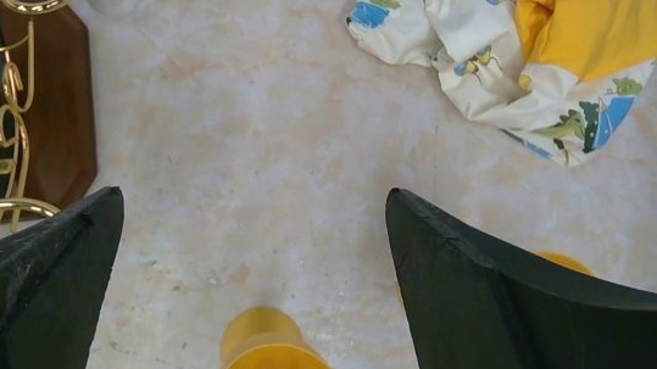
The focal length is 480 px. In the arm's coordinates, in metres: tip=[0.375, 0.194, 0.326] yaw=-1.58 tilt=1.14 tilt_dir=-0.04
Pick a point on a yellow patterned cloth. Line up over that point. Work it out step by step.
Yellow patterned cloth: at (523, 27)
Going straight down, the gripper lands at: (234, 236)
Error right in the image ≈ 0.258 m
Error up in the image ≈ 0.184 m
Image right, in the arm's axes = (cos(yaw), sin(yaw)) = (cos(-1.58), sin(-1.58)) = (-0.009, -1.000)
Image up, in the arm's axes = (-sin(yaw), cos(yaw)) = (1.000, -0.009)
Move = error right × image right + error up × image up = 0.258 × (-0.009, -1.000) + 0.184 × (1.000, -0.009) = (0.182, -0.260) m
New position = tip + move = (0.375, 0.194) + (0.182, -0.260) = (0.557, -0.066) m
Length of the move = √(0.182² + (-0.260)²) = 0.317 m
Lined up before moving (within 0.02 m)? 0.317 ≥ 0.02, so no
